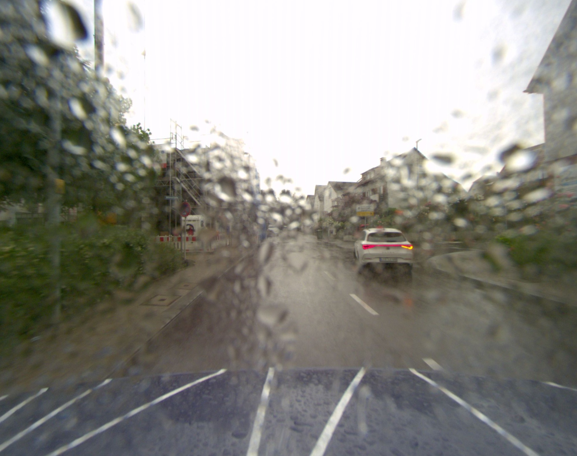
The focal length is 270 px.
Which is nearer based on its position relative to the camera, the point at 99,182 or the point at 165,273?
the point at 99,182

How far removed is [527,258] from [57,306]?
1059cm

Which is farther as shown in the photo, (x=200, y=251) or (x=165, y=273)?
(x=200, y=251)

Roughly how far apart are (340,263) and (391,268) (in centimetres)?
362

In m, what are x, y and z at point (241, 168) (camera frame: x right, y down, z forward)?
(-3.57, -4.42, 20.25)

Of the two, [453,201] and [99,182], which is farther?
[453,201]

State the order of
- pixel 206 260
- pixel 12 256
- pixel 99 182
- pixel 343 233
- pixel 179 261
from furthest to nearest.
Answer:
pixel 343 233, pixel 206 260, pixel 179 261, pixel 99 182, pixel 12 256

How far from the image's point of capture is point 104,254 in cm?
495

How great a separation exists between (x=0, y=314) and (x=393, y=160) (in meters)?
41.9

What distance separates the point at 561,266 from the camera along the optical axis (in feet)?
22.7

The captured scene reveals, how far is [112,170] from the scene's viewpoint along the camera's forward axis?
24.6 ft

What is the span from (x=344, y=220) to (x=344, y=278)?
26.5m

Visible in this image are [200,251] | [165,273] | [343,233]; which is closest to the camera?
[165,273]

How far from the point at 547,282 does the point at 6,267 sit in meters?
10.8

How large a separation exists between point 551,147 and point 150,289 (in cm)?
1429

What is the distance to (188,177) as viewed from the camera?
58.5 ft

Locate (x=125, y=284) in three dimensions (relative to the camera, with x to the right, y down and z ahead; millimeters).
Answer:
(-3632, 1258, 5829)

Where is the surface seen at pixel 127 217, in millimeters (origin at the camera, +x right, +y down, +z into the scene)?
(-12509, -835, 20355)

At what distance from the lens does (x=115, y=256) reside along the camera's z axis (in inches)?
208

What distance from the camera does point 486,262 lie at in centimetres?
1064

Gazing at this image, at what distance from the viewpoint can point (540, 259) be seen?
24.1ft

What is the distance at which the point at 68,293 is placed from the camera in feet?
13.1

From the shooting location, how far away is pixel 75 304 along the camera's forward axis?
4.26 m
